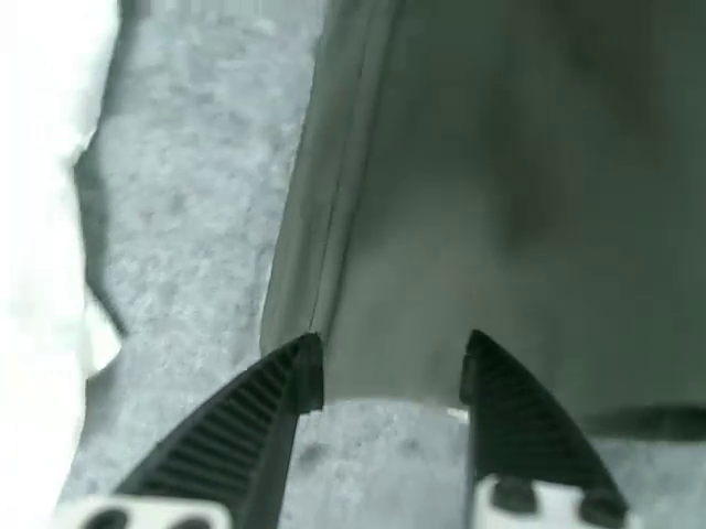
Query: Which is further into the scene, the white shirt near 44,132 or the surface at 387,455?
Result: I think the surface at 387,455.
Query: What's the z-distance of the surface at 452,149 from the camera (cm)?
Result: I'd say 14 cm.
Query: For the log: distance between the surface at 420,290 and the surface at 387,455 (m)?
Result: Roughly 0.08 m in a straight line.
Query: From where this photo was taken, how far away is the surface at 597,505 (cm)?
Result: About 7 cm from the camera.
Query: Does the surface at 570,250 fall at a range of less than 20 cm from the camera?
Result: yes
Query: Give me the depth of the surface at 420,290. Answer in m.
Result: I'd estimate 0.16 m.
